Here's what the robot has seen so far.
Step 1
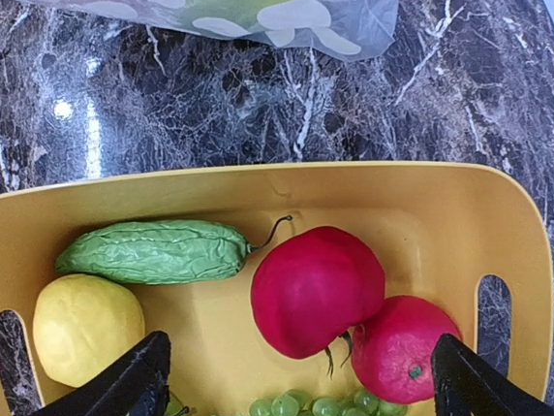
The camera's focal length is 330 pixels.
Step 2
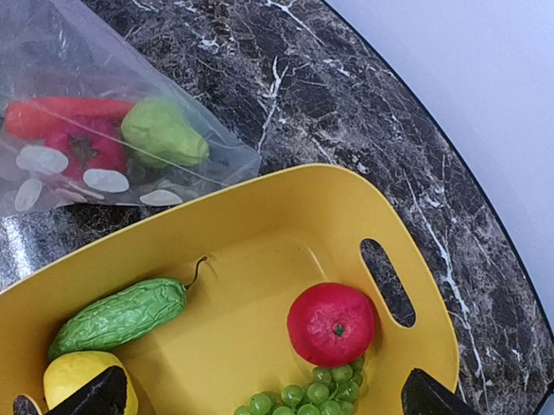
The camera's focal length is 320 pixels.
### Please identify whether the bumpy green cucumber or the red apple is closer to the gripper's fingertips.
The red apple

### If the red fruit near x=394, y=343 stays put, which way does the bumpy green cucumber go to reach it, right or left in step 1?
Right

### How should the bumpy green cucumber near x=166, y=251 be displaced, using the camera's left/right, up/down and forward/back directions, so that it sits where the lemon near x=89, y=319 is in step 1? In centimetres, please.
Left 3.7 centimeters; down 3.4 centimeters; back 3.5 centimeters

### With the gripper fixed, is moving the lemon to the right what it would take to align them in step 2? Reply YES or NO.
YES

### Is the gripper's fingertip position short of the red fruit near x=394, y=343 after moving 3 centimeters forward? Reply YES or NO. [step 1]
YES

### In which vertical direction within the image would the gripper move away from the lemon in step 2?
Up

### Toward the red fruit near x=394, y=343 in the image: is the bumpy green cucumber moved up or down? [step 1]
Down

